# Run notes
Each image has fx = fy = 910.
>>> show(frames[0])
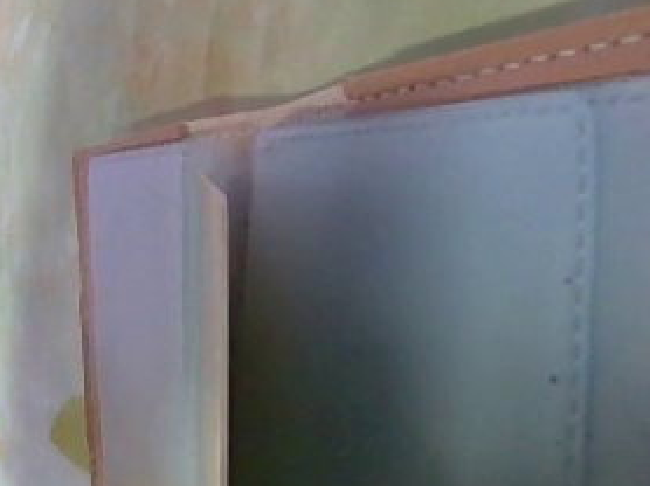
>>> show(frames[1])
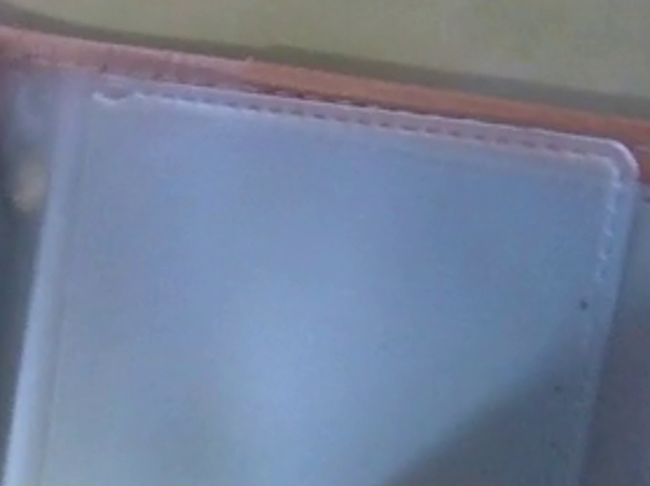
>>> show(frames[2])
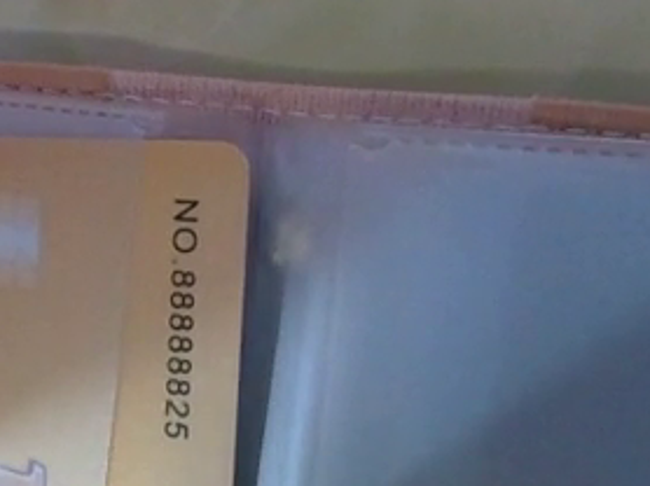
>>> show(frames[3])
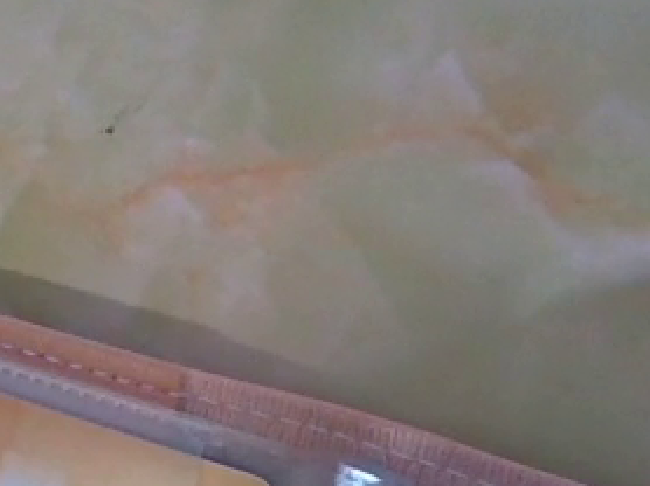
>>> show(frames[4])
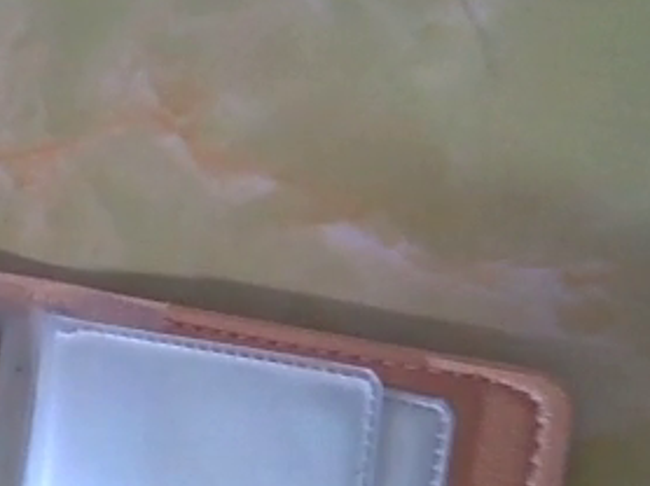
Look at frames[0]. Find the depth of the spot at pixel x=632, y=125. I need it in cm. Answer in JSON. {"answer_cm": 7.4}
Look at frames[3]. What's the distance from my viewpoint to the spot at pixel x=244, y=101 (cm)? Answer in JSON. {"answer_cm": 9.9}
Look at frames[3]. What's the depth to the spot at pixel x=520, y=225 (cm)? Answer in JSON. {"answer_cm": 9.2}
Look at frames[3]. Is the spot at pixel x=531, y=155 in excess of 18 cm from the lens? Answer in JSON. {"answer": false}
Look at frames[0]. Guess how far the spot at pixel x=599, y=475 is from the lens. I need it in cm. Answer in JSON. {"answer_cm": 7.7}
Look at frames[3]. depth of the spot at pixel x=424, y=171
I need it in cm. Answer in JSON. {"answer_cm": 9.4}
